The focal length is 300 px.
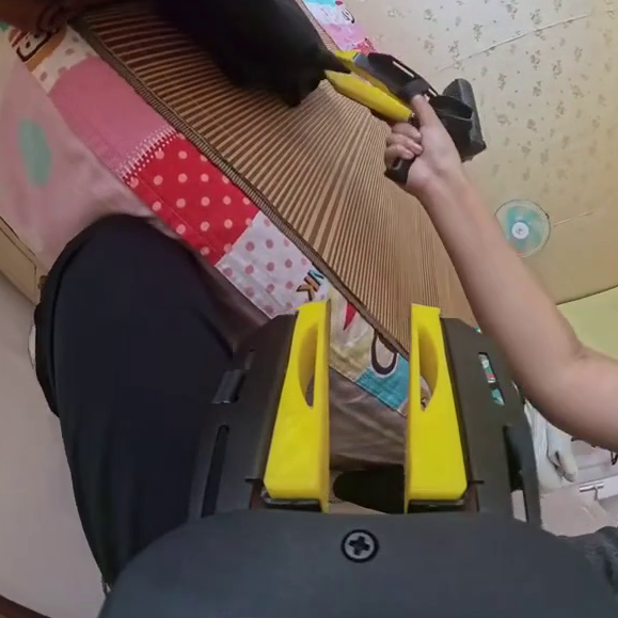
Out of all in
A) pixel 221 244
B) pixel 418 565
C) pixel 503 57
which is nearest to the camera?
pixel 418 565

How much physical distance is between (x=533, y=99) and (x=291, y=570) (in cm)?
218.8

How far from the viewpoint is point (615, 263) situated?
171.7 centimetres

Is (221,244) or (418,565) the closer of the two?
(418,565)

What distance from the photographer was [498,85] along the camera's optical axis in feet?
4.034

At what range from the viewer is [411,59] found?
1285 millimetres

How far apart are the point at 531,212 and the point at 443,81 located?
39.28 inches

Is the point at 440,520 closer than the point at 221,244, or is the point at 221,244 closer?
the point at 440,520

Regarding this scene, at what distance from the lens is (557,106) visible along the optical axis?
45.56 inches

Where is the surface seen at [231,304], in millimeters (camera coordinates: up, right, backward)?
(5, -83, -318)

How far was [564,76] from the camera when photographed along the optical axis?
3.304 feet

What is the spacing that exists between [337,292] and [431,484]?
0.334 m

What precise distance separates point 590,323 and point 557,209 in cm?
113.6

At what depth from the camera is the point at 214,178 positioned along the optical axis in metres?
0.274

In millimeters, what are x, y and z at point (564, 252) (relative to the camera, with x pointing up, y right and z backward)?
(491, 2075, -1858)

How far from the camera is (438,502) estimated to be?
5.7 centimetres

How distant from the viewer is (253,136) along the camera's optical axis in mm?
334

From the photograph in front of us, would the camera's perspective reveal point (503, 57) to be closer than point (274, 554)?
No

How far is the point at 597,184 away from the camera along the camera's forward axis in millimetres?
1374

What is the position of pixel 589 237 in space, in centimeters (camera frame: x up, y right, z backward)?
(61.1, 223.1, -167.9)

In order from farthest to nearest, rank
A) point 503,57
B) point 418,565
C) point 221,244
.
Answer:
point 503,57
point 221,244
point 418,565

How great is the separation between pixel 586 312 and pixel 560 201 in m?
1.160
